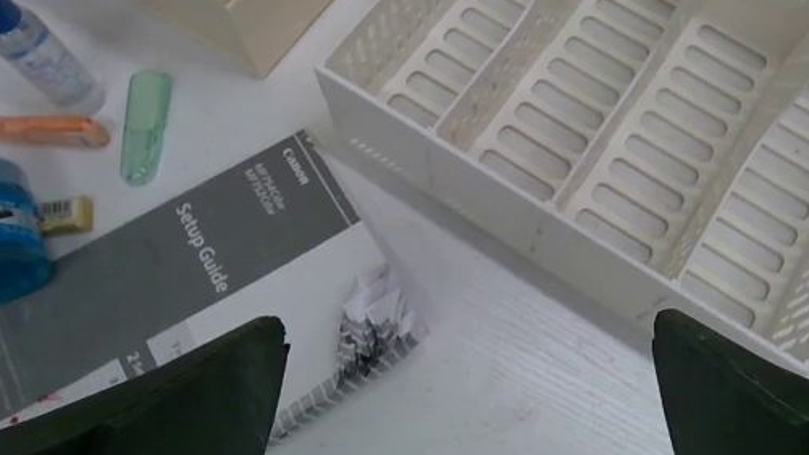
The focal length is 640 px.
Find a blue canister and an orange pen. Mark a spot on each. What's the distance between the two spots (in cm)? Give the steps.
Blue canister: at (12, 265), depth ≈ 37.0 cm
Orange pen: at (47, 131), depth ≈ 42.6 cm
Gap in the image plane ≈ 9.1 cm
Depth gap = 42.6 - 37.0 = 5.6 cm
Total distance = √(gap in the image plane² + depth gap²) = √(9.1² + 5.6²) = 10.7 cm
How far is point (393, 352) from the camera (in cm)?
37.3
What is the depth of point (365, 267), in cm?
40.9
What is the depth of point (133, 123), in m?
0.441
